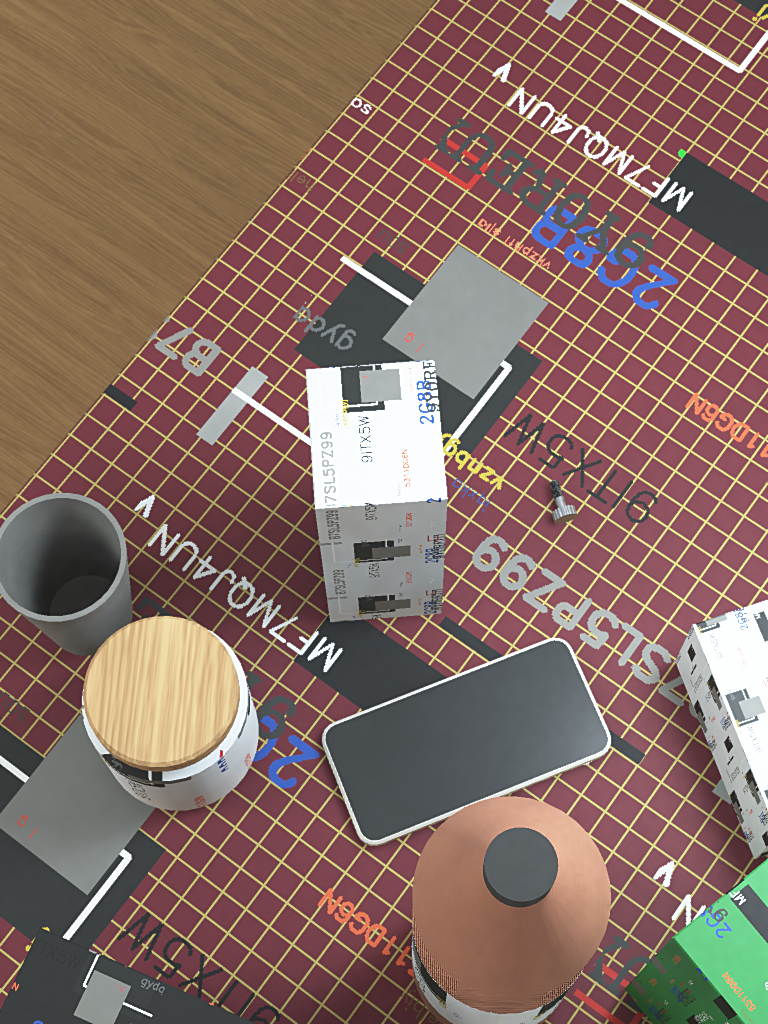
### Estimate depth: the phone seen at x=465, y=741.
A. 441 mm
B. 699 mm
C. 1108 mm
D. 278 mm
C

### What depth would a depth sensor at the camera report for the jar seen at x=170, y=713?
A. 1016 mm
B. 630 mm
A

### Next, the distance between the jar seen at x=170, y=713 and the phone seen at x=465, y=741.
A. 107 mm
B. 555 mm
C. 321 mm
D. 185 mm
D

